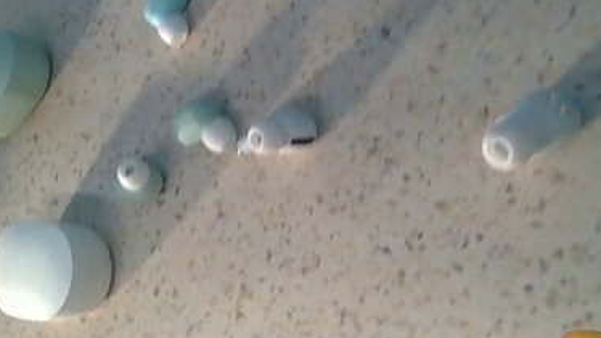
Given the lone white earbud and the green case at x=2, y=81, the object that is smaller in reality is the lone white earbud.
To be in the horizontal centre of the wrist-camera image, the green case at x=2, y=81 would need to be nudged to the right.
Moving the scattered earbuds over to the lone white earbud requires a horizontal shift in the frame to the right.
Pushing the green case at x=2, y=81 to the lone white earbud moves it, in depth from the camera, closer
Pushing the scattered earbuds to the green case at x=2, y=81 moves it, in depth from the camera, farther
